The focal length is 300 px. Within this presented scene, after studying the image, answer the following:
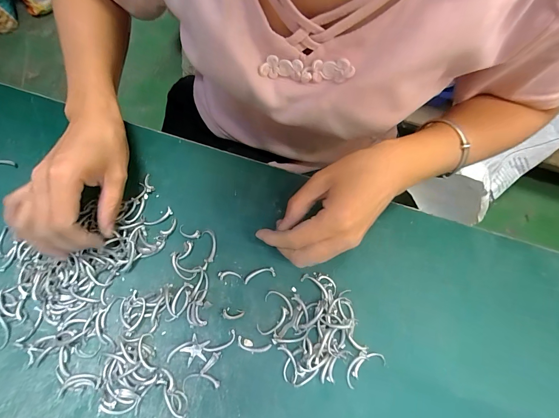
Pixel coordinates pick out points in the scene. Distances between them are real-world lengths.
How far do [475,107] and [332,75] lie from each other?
6.94 inches

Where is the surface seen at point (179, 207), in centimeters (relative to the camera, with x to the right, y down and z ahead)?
(-10.1, -0.1, 29.5)

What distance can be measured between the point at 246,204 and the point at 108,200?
0.125 meters

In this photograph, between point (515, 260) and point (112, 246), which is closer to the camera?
point (112, 246)

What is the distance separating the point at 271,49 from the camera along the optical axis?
22.6 centimetres

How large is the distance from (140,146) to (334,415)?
31.0cm

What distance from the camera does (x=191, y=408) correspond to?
246 mm

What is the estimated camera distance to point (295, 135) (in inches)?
13.69

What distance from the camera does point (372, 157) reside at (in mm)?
239

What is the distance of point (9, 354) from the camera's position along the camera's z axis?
25.0cm

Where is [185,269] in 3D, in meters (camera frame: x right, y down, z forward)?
(-0.089, 0.056, 0.277)

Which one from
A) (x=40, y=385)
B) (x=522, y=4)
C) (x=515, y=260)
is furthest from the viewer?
(x=515, y=260)

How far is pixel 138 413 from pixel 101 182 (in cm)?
19.2

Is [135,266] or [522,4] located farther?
[135,266]

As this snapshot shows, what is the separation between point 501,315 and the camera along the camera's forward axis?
0.282 meters

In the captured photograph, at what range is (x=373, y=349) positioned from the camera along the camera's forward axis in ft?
0.868

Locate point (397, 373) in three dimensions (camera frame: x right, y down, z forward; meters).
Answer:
(0.100, 0.139, 0.262)

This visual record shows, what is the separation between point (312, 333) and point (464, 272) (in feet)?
0.512

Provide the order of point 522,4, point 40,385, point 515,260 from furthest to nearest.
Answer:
1. point 515,260
2. point 40,385
3. point 522,4

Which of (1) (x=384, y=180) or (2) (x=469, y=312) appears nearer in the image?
(1) (x=384, y=180)

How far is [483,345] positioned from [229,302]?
0.229 m

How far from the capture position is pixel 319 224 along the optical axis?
0.719ft

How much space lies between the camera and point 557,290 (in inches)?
11.53
